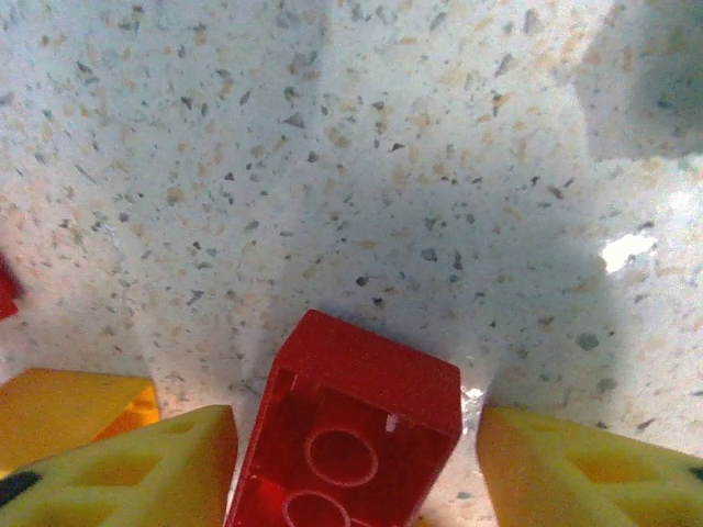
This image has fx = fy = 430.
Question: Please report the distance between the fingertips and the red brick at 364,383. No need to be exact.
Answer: 0.02m

